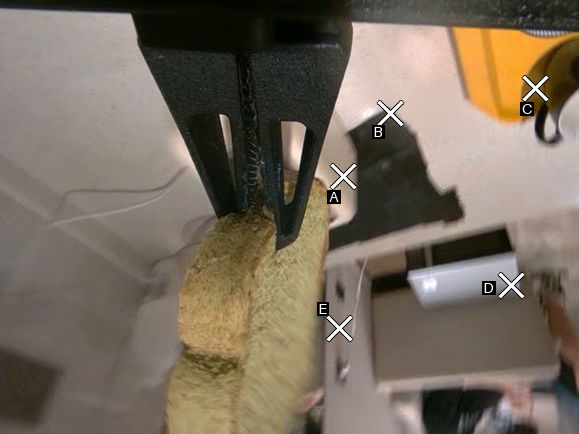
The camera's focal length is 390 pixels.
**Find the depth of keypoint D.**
around 68.8 inches

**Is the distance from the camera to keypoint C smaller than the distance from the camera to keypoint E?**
yes

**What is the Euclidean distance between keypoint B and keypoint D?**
around 62.2 inches

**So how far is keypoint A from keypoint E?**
around 53.7 inches

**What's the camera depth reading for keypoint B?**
around 20.7 inches

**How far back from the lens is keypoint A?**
around 18.5 inches

